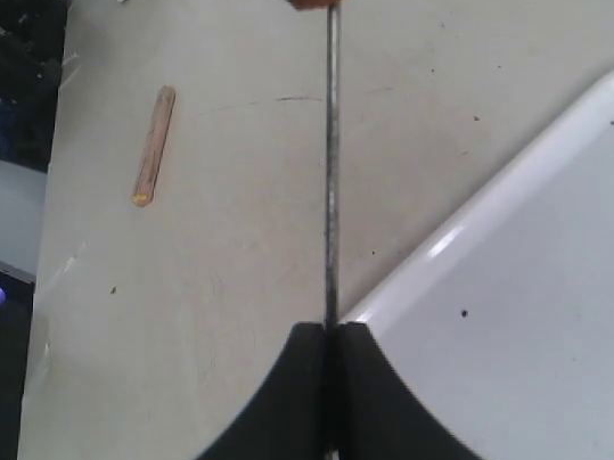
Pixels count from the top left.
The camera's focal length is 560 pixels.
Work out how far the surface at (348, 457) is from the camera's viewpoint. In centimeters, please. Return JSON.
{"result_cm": 8.6}
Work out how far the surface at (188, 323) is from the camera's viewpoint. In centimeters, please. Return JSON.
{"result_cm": 39.6}
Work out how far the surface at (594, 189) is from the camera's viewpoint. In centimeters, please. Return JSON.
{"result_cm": 25.2}
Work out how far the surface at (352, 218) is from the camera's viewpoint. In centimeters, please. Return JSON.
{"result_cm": 34.5}
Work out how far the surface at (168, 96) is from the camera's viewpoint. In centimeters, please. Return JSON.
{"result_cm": 61.5}
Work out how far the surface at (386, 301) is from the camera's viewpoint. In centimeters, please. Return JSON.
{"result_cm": 28.6}
